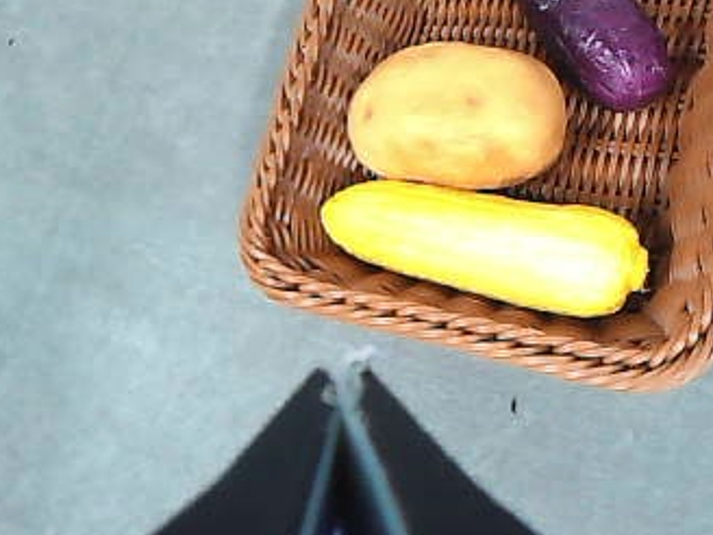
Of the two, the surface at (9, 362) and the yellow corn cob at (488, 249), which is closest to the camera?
the yellow corn cob at (488, 249)
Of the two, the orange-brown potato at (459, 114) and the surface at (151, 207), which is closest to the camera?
the orange-brown potato at (459, 114)
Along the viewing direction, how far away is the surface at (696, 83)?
approximately 40.8 cm
